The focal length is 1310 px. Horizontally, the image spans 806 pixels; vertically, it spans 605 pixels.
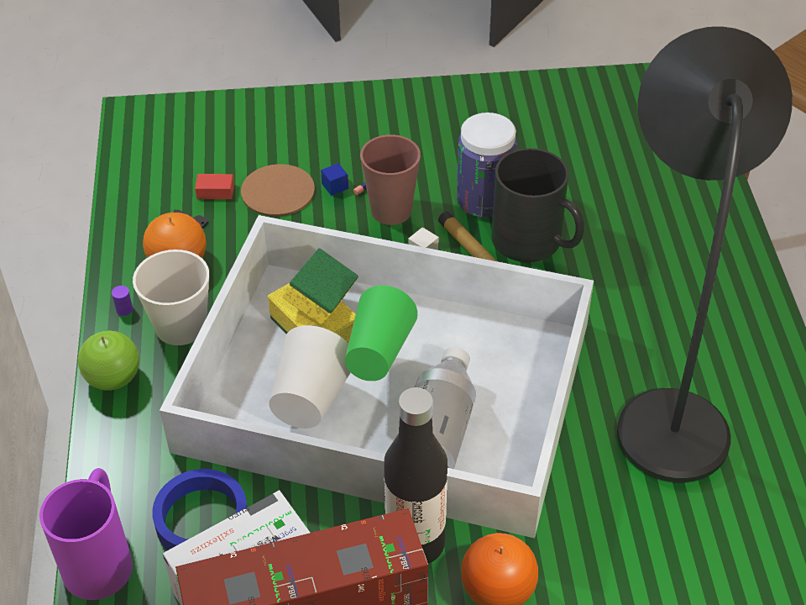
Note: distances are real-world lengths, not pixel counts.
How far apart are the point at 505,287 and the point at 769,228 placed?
1.284 metres

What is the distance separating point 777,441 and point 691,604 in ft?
0.757

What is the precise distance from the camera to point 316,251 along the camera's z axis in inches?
59.50

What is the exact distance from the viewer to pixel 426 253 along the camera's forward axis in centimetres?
149.8

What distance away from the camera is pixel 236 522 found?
1257 mm

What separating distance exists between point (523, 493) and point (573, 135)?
635 mm

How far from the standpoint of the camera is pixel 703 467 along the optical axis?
1365 mm

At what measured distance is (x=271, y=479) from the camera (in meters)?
1.380

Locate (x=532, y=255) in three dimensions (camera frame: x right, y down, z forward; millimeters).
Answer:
(157, -57, 1584)

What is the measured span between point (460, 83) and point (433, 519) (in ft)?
2.526

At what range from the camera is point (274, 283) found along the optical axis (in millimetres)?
1567

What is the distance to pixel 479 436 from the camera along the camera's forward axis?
141.3cm

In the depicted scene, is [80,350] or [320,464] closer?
[320,464]

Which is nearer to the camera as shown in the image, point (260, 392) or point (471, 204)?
point (260, 392)

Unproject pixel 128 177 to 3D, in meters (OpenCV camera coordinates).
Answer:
(-0.357, -0.162, 1.699)

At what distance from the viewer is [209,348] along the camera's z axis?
1.435m

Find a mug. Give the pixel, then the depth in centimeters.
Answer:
(94, 554), 123.0 centimeters

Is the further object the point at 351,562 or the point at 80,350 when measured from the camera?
the point at 80,350

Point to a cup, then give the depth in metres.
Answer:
[390,187], 1.579 metres
